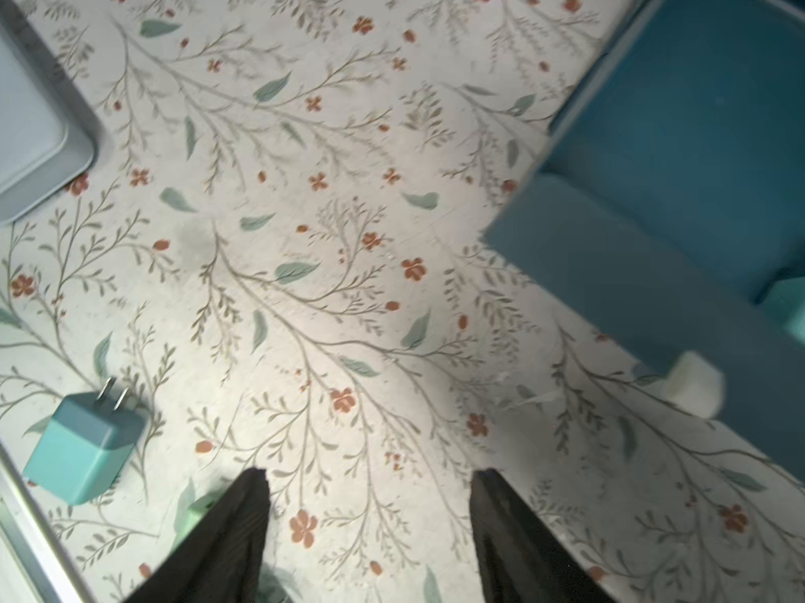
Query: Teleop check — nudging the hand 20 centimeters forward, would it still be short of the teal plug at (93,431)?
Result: no
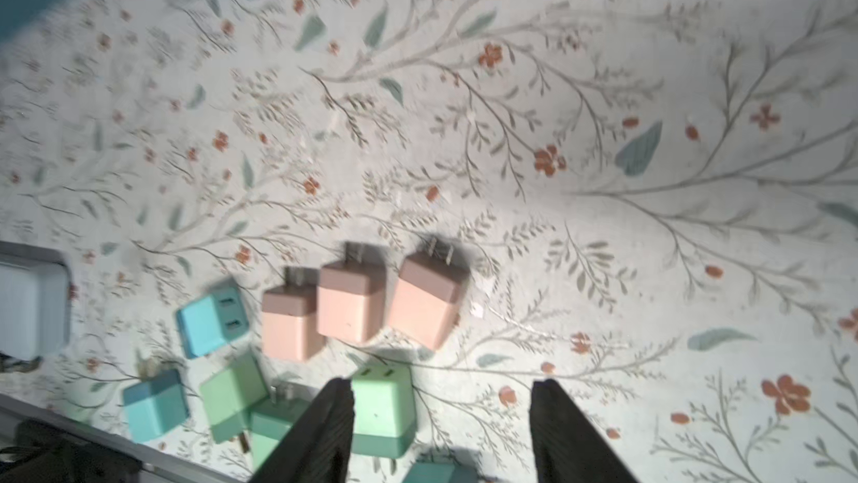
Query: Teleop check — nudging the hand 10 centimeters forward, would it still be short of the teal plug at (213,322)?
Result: yes
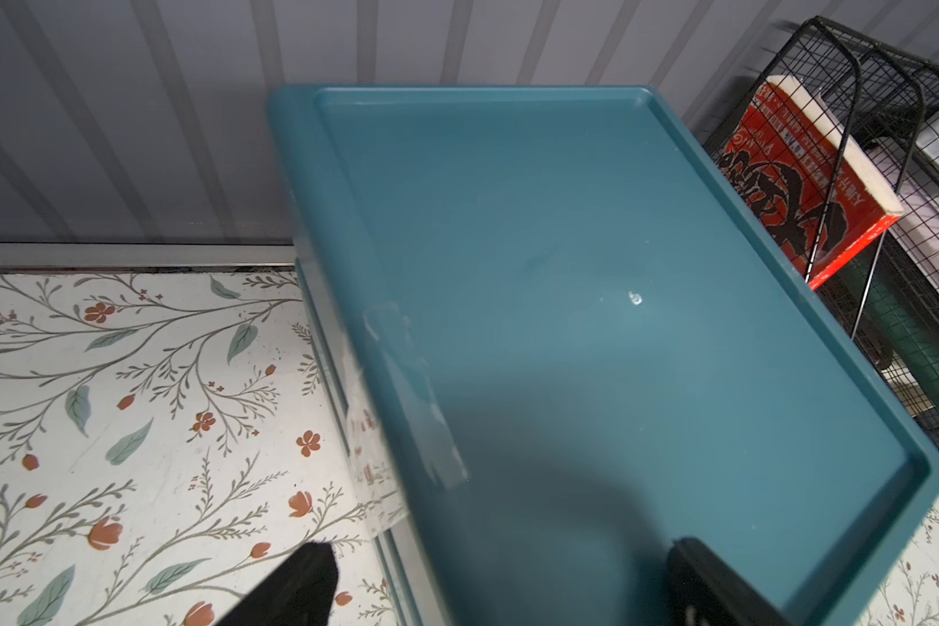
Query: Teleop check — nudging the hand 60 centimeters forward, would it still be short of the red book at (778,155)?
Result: no
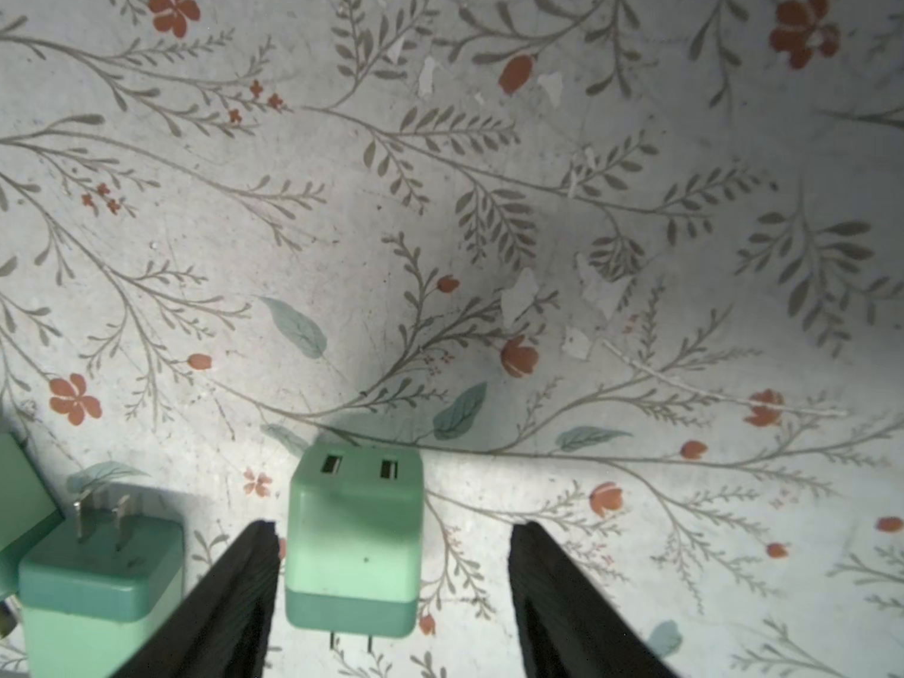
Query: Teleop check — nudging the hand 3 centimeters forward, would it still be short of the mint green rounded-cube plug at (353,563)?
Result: no
